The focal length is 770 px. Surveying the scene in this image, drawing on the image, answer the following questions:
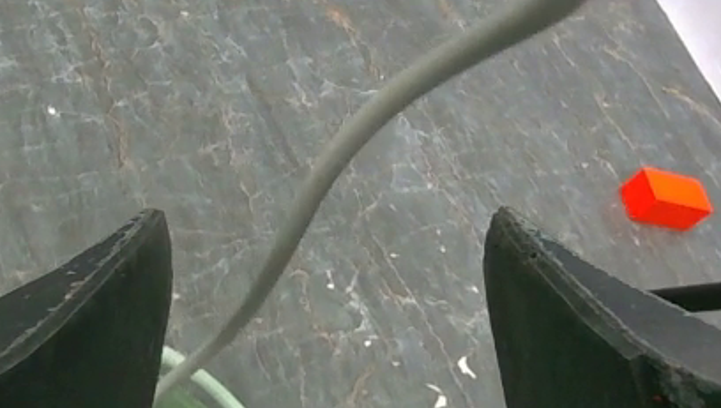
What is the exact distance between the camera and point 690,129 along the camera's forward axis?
60.4 centimetres

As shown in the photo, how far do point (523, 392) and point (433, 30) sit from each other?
0.426m

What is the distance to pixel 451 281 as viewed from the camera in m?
0.401

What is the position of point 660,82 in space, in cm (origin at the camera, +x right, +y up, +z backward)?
(24.5, 10.1, -62.7)

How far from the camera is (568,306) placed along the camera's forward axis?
0.098m

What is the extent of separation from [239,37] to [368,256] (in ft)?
0.483

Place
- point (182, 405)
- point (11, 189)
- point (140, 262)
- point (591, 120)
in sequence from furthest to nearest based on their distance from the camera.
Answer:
point (591, 120), point (11, 189), point (182, 405), point (140, 262)

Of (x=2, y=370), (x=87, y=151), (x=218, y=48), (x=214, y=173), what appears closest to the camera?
(x=2, y=370)

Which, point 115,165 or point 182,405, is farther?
point 115,165

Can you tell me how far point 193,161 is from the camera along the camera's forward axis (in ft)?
1.204

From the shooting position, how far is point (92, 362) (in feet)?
0.325

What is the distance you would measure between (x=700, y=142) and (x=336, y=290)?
1.231ft

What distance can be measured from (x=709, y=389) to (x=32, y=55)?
1.168 ft

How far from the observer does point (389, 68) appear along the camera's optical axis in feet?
1.554

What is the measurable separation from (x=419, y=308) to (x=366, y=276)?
3.1 centimetres

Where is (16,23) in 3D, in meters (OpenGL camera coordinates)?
(-0.169, 0.088, -0.362)

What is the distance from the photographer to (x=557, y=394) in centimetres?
10.3

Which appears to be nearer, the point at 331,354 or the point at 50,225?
the point at 50,225

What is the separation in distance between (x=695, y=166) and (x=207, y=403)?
42.8 cm

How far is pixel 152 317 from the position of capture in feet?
0.430

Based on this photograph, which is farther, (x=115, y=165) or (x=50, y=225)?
(x=115, y=165)

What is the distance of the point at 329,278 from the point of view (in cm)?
36.7

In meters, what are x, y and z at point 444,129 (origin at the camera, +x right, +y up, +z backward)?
(0.051, 0.046, -0.466)
